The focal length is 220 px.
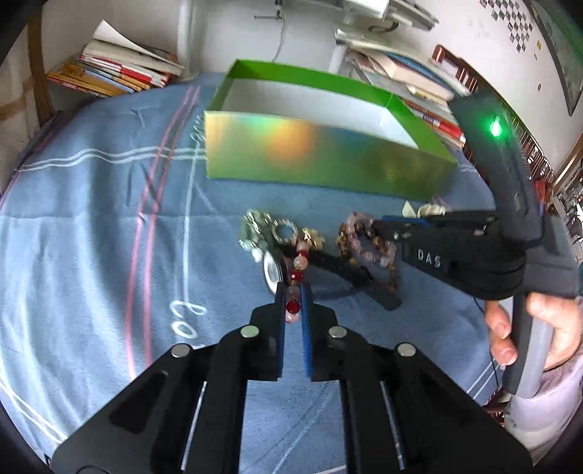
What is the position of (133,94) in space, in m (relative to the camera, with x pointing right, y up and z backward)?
(-0.288, 0.250, -0.276)

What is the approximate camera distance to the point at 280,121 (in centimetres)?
16.0

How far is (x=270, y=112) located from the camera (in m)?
0.301

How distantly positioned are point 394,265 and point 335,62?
0.465 meters

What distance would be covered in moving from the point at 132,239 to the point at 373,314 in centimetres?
20.5

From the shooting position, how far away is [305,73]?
285 millimetres

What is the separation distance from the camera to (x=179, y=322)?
0.423 feet

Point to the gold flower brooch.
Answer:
[310,238]

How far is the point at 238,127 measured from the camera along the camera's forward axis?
0.161 m

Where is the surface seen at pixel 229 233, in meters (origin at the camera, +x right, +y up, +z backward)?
(-0.050, -0.001, -0.177)

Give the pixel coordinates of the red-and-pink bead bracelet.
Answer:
[295,270]

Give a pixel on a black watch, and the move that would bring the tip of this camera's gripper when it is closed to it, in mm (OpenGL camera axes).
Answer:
(340, 267), offset (36, 9, -27)

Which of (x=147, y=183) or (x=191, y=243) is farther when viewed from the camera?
(x=147, y=183)

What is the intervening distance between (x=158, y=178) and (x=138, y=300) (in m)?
0.124

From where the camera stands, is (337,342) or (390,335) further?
(390,335)

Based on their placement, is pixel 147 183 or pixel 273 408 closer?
pixel 273 408

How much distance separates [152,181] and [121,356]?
0.163m

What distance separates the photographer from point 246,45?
0.385m

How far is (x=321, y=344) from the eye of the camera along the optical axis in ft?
0.230

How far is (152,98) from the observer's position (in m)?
0.278
